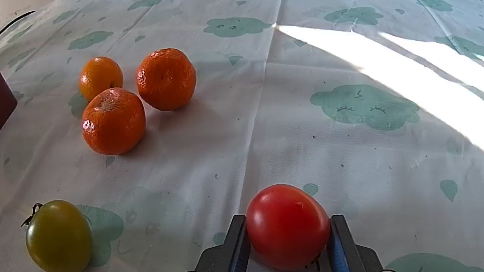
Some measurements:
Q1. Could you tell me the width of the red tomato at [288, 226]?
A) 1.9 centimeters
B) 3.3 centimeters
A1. B) 3.3 centimeters

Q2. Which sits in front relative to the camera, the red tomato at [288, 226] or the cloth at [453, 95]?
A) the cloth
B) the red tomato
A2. B) the red tomato

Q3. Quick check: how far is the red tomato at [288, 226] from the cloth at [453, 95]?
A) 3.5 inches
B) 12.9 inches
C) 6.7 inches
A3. C) 6.7 inches

